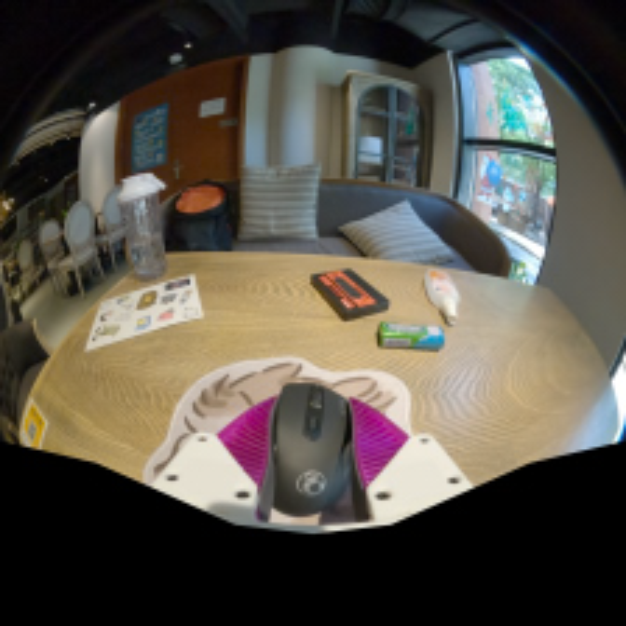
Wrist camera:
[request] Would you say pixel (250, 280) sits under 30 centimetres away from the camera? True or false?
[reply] false
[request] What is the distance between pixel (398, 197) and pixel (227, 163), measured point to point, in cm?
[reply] 206.3 centimetres
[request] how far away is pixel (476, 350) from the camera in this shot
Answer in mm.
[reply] 288 millimetres
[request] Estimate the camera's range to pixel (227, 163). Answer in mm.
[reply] 2269 millimetres
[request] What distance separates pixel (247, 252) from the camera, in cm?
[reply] 53.7 centimetres
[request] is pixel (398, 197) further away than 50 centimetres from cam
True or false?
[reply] true
